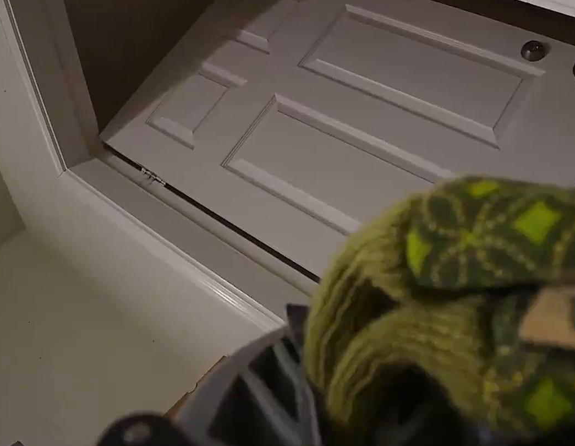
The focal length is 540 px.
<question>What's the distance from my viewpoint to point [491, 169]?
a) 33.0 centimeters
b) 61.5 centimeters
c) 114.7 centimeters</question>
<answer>c)</answer>
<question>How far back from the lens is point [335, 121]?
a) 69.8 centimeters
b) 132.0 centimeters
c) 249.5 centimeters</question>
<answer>b)</answer>
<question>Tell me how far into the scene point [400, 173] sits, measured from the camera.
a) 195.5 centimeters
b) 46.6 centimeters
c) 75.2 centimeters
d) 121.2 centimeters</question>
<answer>d)</answer>
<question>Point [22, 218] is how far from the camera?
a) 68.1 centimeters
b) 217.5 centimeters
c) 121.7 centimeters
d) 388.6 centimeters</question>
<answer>b)</answer>
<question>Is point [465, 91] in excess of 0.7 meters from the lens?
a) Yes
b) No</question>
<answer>a)</answer>
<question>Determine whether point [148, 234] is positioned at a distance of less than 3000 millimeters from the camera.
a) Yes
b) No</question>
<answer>a)</answer>
